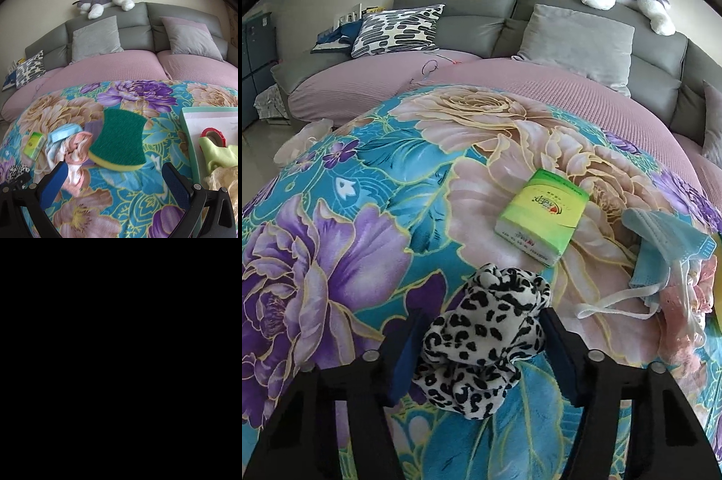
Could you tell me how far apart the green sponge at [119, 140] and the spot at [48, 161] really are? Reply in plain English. Estimated: 0.116 m.
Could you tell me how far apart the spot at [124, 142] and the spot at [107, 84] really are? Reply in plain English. Estimated: 0.258 m.
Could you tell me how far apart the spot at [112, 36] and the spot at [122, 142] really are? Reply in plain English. Estimated: 0.796 m.
